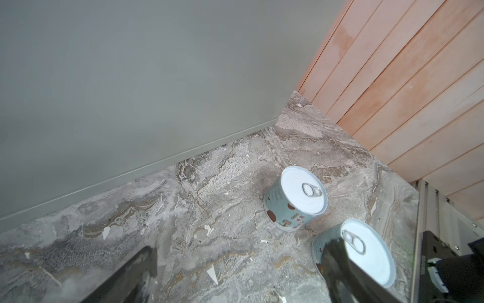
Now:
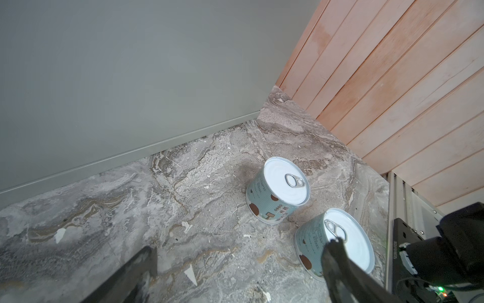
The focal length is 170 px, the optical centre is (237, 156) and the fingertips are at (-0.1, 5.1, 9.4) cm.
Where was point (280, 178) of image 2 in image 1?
[297, 187]
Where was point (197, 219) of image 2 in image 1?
[218, 223]
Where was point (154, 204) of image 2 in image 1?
[180, 208]
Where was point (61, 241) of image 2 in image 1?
[107, 237]
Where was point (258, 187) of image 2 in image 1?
[275, 196]
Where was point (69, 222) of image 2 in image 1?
[112, 222]
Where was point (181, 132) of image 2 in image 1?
[203, 142]
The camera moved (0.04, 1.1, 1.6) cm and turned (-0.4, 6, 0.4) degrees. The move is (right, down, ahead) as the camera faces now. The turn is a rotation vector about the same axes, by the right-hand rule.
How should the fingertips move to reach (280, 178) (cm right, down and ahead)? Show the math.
In image 1: (297, 187)
Lens distortion: small
Without the rotation = (297, 187) rotated by (0.4, -6, -0.4) degrees = (278, 185)
Parallax in y = 185 - 178 = 7 px, too small to triangulate
Depth by eye ≈ 23.7 cm
Right of the camera ≈ 6.1 cm
Down from the camera ≈ 2.9 cm
Offset = (right, down, depth) - fingertips = (6.1, 2.9, 23.7) - (-0.1, 5.1, 9.4) = (6.2, -2.2, 14.3) cm
Would the fingertips close on that exact spot? no
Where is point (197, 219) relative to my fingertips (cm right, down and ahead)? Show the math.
In image 1: (218, 223)
Lens distortion: small
Without the rotation = (218, 223) rotated by (0.4, -6, -0.4) degrees = (200, 223)
Parallax in y = 223 - 219 = 4 px, too small to triangulate
Depth by eye ≈ 22.0 cm
Right of the camera ≈ -5.1 cm
Down from the camera ≈ 7.6 cm
Offset = (right, down, depth) - fingertips = (-5.1, 7.6, 22.0) - (-0.1, 5.1, 9.4) = (-5.0, 2.5, 12.6) cm
Would the fingertips close on that exact spot? no
